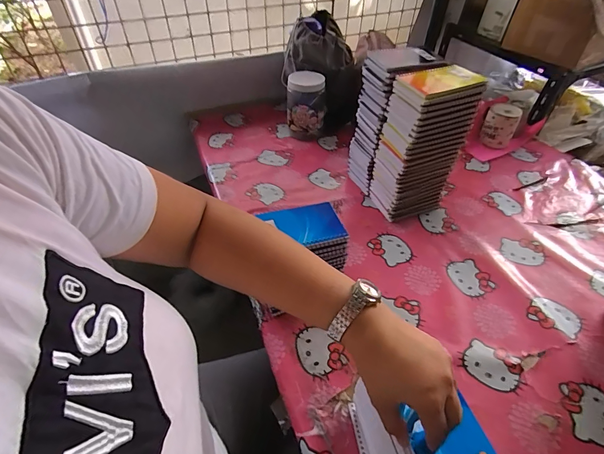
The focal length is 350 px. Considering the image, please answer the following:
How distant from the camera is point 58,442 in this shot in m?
0.179

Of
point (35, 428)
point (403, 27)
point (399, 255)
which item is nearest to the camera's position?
point (35, 428)

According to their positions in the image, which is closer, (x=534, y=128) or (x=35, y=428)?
(x=35, y=428)

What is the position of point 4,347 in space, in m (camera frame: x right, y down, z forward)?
(-0.149, 0.060, 0.174)

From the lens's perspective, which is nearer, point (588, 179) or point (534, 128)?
point (588, 179)

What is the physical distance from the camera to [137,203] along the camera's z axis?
1.016 ft

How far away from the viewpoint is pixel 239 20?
97.6 cm

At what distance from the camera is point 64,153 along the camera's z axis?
0.252m

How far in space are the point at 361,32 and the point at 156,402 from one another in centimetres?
122.6

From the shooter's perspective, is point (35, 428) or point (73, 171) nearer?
point (35, 428)

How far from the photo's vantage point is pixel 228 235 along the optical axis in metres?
0.366

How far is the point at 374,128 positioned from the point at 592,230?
507 millimetres

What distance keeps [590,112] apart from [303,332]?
1.302m

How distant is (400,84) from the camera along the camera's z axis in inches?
23.36

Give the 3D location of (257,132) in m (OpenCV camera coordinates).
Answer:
(-0.127, -0.271, 0.998)

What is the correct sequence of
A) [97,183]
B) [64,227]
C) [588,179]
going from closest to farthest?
[64,227] → [97,183] → [588,179]

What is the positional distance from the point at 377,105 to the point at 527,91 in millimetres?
939

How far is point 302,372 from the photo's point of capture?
0.517 meters

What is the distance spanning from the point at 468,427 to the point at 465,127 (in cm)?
49.0

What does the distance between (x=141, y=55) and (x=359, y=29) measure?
0.675 metres

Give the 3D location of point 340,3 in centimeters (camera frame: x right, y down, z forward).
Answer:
(11.8, -68.2, 106.2)

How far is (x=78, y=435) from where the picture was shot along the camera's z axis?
0.189 meters

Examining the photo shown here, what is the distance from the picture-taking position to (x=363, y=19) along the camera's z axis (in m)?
1.124
